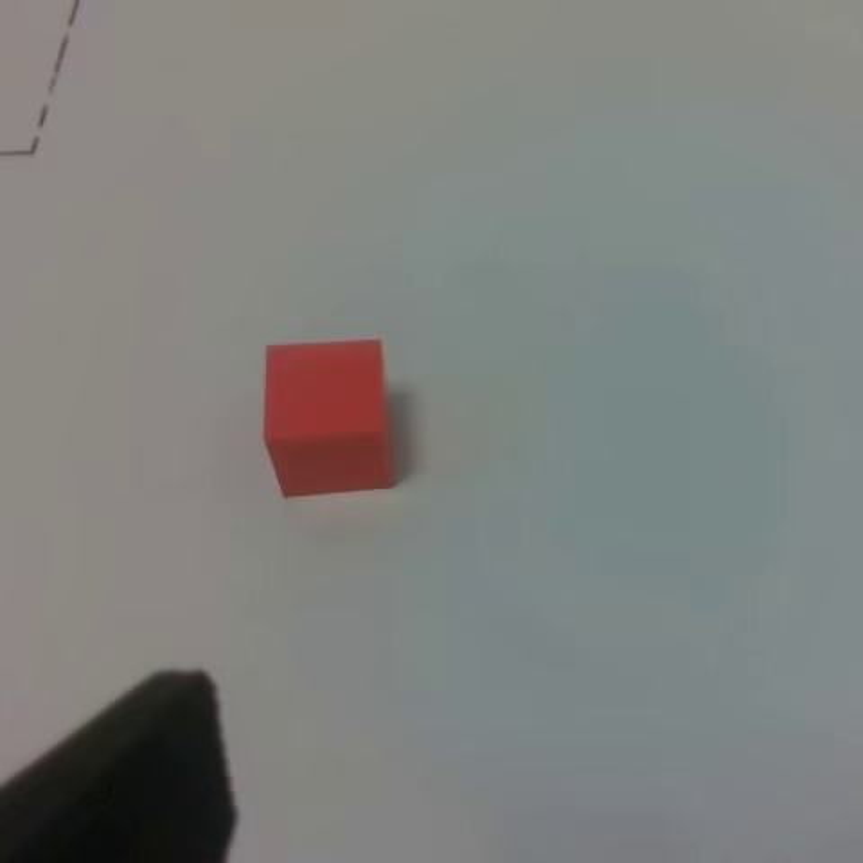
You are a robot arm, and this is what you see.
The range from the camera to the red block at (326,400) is 378 mm.
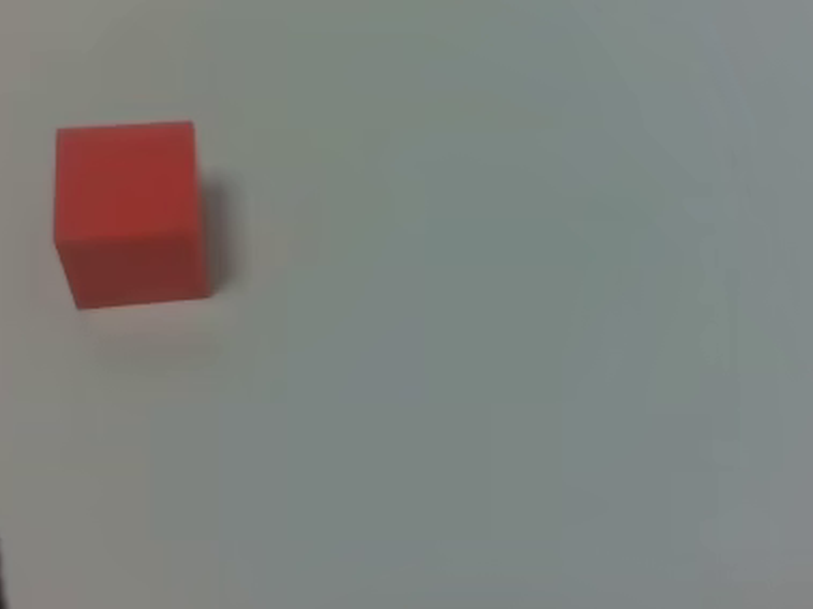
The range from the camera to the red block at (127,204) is 376 mm.
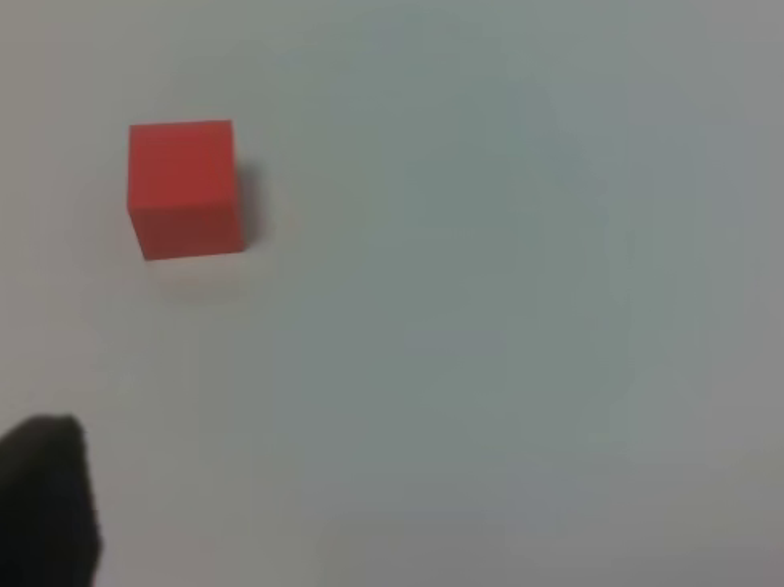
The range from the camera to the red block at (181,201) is 371 mm.
